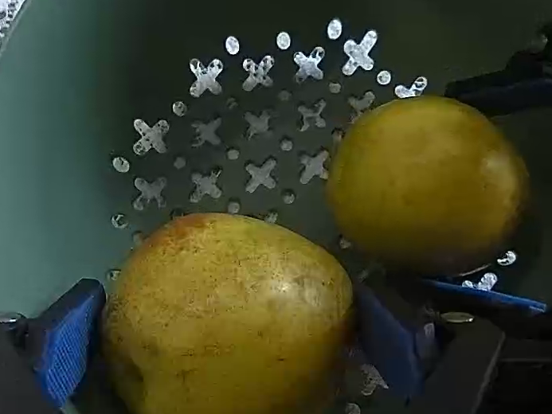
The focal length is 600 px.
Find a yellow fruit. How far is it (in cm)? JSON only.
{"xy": [230, 316], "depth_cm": 11.9}
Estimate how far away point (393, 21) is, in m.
0.220
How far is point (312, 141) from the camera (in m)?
0.228
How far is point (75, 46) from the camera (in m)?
0.174
